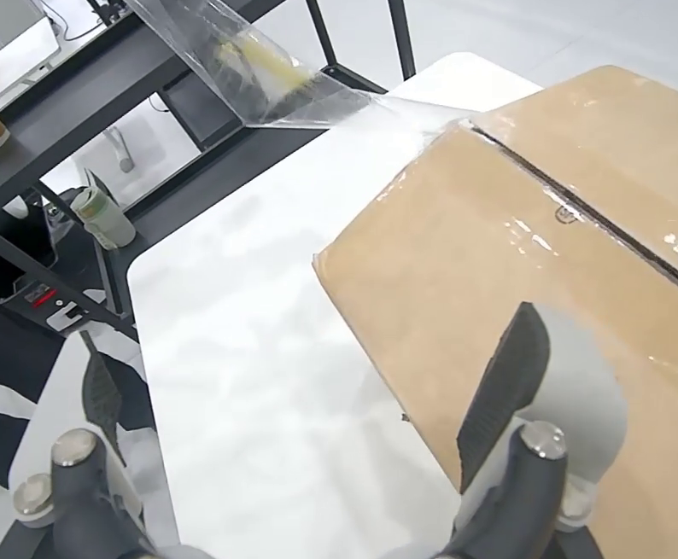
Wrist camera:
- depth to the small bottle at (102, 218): 32.1 inches
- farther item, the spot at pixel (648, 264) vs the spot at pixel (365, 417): the spot at pixel (365, 417)
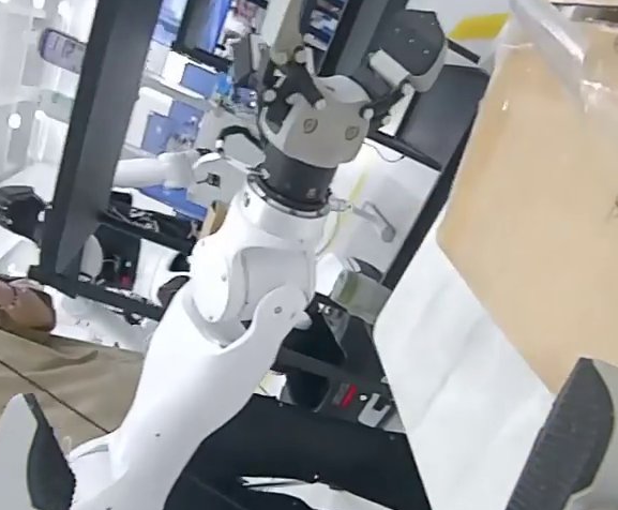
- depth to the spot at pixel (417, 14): 15.3 inches
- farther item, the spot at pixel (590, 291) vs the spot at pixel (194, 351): the spot at pixel (194, 351)
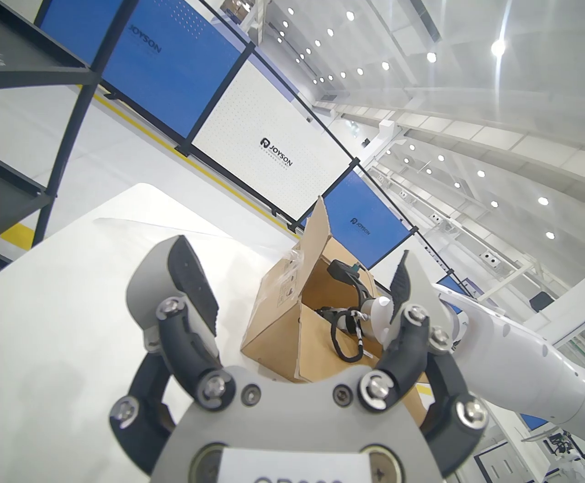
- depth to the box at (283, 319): 13.3 inches
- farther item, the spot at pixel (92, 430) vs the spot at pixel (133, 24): the spot at pixel (133, 24)
